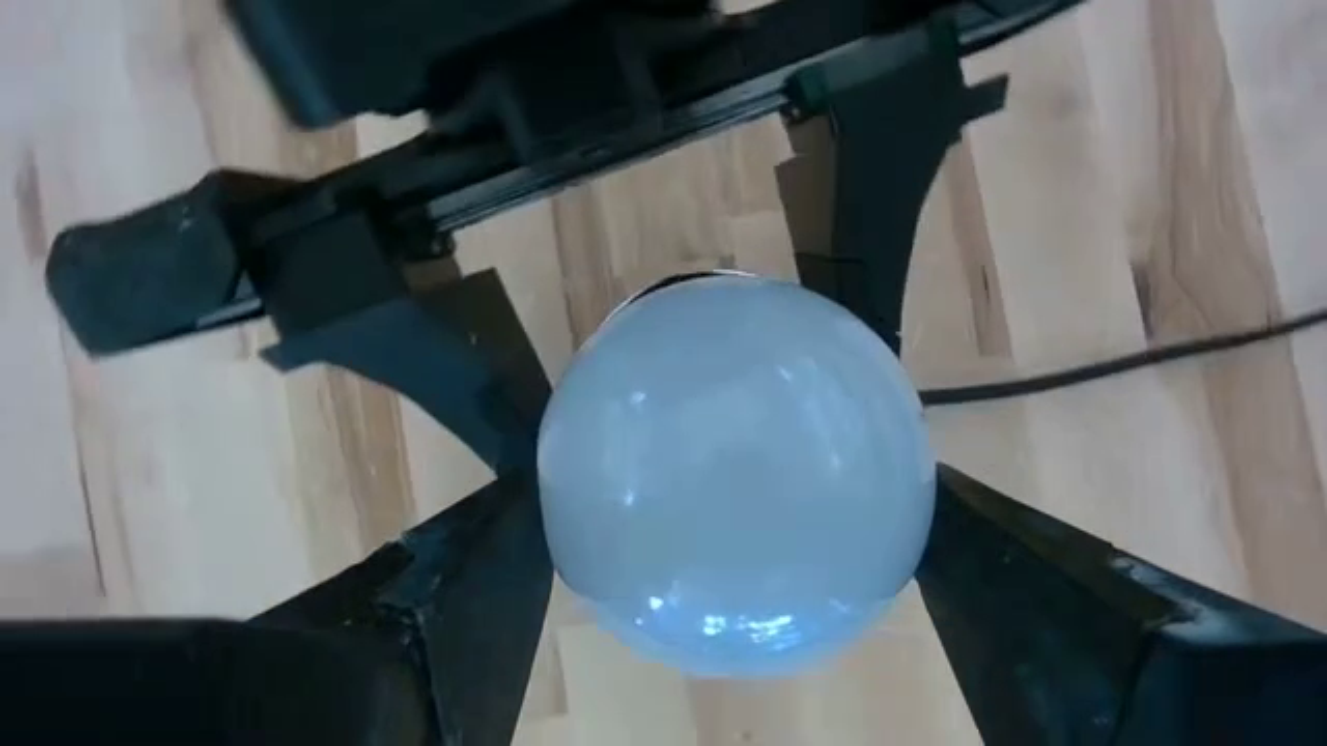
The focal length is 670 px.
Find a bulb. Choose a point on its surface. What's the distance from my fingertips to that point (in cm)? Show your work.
Where the fingertips would meet: pixel (736, 489), depth ≈ 10.9 cm
Bulb: pixel (739, 463), depth ≈ 8.6 cm
Forward = object depth − fingertip depth = 8.6 − 10.9 = -2.3 cm
Right of the fingertips ≈ -0.2 cm
Down from the fingertips ≈ -0.7 cm
Total distance = √(forward² + right² + down²) = √((-2.3)² + (-0.2)² + (-0.7)²) = 2.4 cm
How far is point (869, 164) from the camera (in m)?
0.107
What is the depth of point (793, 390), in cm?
8.7
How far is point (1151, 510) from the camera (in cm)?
20.6
